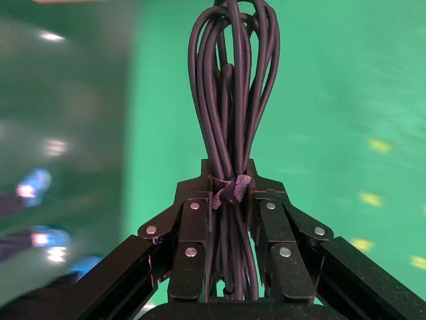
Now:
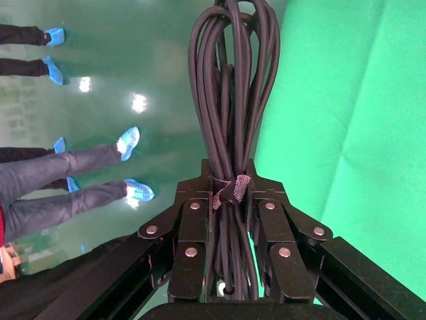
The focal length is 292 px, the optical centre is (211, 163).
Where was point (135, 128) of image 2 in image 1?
[45, 171]
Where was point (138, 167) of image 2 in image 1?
[49, 212]
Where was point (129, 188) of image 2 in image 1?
[40, 236]
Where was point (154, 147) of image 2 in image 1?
[67, 189]
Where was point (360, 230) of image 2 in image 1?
hidden
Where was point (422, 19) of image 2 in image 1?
hidden
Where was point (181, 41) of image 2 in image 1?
[85, 80]
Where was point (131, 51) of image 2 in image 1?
[33, 92]
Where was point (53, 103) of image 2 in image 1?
out of view
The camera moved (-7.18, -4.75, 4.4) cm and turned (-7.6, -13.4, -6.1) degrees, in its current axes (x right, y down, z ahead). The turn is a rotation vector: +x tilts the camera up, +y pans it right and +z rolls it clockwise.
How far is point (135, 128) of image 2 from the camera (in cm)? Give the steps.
In image 1: (45, 171)
Lens distortion: small
With the camera's turn undone = (45, 171) rotated by (7.6, 13.4, 6.1) degrees = (127, 120)
Shift in x = 127 - 135 = -8 px, too small to triangulate
Depth: about 155.8 cm
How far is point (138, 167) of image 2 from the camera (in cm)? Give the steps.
In image 1: (49, 212)
Lens distortion: small
With the camera's turn undone = (49, 212) rotated by (7.6, 13.4, 6.1) degrees = (129, 158)
Shift in x = 129 - 138 = -9 px, too small to triangulate
Depth: about 164.7 cm
